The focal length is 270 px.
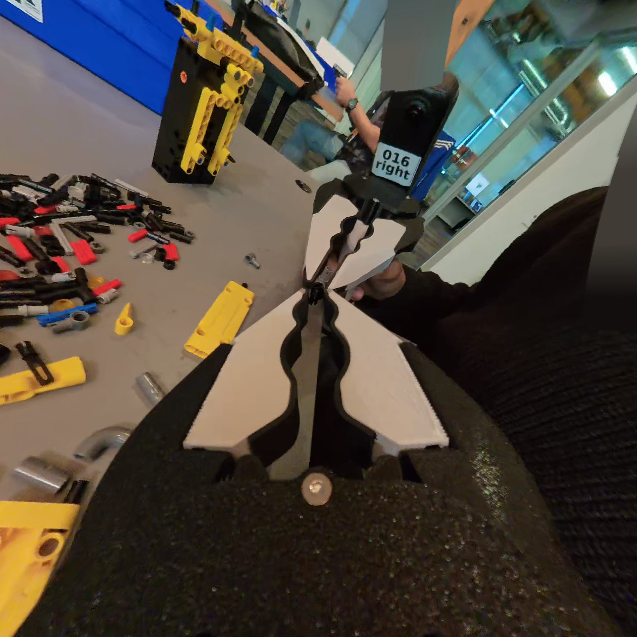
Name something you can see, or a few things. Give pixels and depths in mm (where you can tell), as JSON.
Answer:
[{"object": "grey connector", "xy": [327, 272], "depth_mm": 168}, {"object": "small black pin", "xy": [314, 295]}, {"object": "yellow panel", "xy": [220, 320], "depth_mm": 187}, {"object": "black-and-yellow brick model", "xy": [203, 113], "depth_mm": 221}]

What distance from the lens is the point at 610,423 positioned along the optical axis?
0.14m

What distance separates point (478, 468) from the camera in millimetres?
59

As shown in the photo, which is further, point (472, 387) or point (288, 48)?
point (288, 48)

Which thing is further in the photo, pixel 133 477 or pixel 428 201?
pixel 428 201

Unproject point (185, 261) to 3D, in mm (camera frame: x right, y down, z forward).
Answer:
(-105, -45, 211)

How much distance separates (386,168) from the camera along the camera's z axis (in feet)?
0.81

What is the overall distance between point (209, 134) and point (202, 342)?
0.669ft

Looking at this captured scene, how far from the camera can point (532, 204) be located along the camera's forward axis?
2.43m

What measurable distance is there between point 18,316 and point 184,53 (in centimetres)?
21.4

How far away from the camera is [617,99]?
6.593 feet

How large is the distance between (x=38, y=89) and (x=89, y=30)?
100 mm

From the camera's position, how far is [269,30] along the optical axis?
1.14 metres

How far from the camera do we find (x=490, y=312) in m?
0.24

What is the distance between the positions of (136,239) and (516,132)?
13.605 feet

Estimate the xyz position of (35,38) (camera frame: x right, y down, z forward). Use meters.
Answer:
(-0.287, -0.284, 0.271)

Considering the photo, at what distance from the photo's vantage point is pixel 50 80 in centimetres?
24.6

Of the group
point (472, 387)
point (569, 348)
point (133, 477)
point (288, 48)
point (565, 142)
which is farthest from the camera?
point (565, 142)
